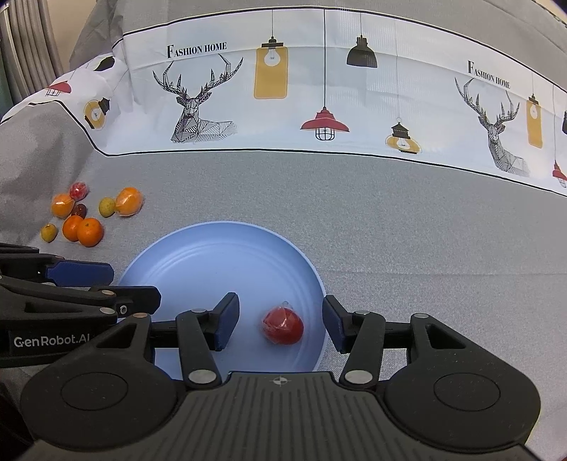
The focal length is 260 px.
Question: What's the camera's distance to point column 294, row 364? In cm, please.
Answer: 19.7 centimetres

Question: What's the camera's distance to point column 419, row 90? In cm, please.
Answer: 39.6 centimetres

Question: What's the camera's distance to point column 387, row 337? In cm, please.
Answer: 8.4 centimetres

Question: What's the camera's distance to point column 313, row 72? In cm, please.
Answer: 41.6 centimetres

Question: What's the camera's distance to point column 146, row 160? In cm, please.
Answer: 40.2 centimetres

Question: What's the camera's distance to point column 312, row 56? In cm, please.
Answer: 40.4 centimetres

